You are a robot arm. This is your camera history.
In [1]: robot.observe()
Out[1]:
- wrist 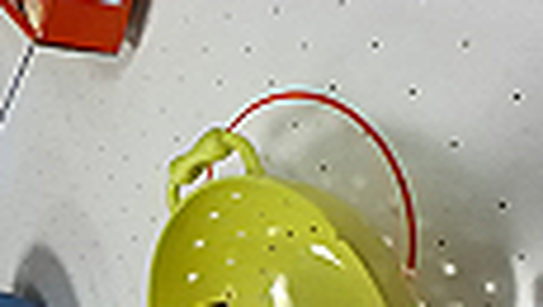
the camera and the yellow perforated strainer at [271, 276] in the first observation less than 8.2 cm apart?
no

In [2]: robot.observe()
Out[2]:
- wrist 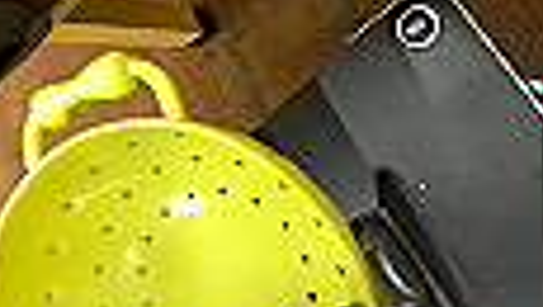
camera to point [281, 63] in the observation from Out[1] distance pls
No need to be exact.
20 cm

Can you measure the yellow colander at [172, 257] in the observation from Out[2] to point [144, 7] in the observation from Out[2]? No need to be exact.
88 cm

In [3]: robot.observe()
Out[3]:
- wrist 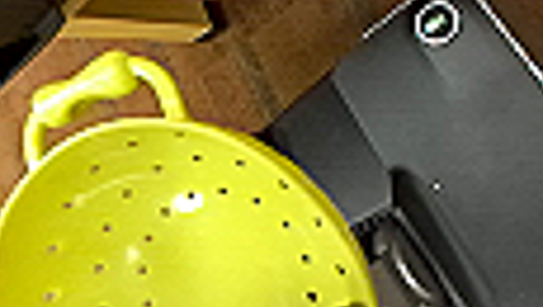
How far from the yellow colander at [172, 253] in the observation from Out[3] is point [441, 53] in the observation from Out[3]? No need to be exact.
47 cm

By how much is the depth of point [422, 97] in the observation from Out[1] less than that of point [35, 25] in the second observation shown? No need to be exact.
15 cm

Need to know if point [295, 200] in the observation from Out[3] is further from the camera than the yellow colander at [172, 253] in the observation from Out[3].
no

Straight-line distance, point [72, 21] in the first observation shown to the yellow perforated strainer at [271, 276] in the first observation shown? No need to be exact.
18 cm

